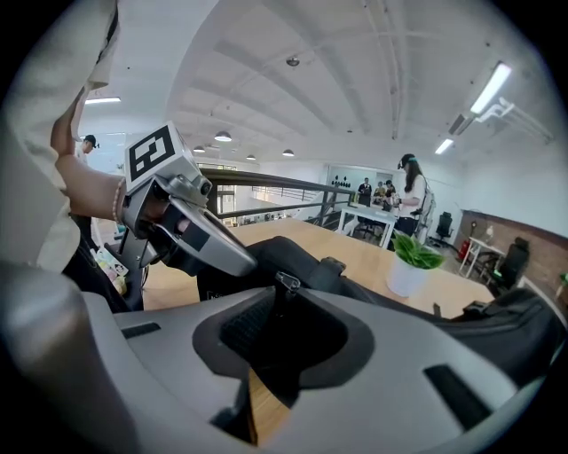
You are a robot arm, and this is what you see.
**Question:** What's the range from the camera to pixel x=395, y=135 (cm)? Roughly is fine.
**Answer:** 343 centimeters from the camera.

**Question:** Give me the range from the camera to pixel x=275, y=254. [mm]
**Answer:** It's 149 millimeters away.

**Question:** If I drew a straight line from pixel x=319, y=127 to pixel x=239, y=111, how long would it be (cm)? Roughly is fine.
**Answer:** My estimate is 328 centimeters.

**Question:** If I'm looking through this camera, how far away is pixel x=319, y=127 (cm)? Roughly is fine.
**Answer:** Estimated at 486 centimeters.

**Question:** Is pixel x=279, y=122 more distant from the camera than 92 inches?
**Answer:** Yes.

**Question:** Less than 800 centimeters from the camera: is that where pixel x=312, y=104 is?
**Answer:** Yes.

